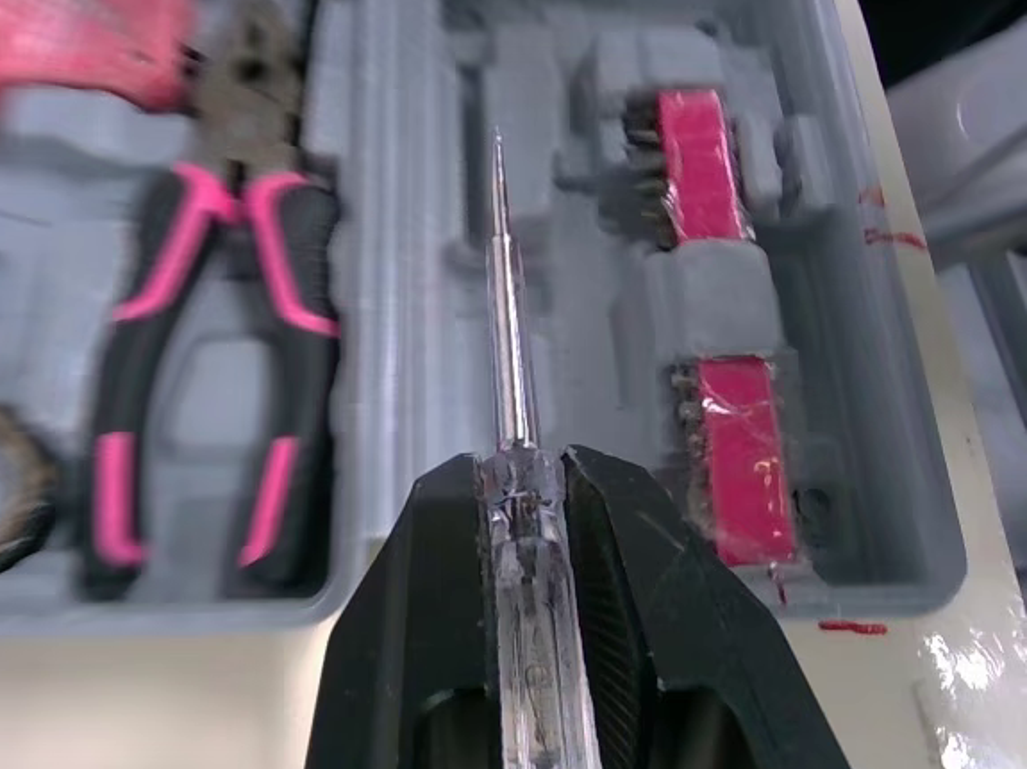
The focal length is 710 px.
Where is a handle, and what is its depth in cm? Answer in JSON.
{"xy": [183, 207], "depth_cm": 16.2}
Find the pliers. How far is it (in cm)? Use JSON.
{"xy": [243, 190], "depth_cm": 17.0}
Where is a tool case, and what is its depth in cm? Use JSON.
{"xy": [9, 207], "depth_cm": 17.4}
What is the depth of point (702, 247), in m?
0.166
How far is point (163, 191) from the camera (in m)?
0.164
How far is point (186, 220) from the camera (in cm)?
16.2
